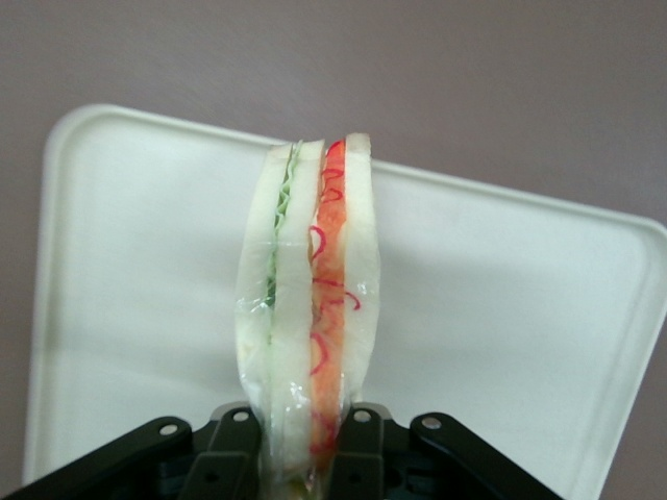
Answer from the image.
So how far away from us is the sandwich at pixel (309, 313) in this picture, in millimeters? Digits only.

121

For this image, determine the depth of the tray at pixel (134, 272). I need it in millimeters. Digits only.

241

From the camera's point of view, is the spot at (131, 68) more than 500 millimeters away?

No.

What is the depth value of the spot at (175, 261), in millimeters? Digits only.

242

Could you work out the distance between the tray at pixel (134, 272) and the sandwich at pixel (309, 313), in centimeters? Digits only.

16

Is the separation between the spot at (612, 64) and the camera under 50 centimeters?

Yes.

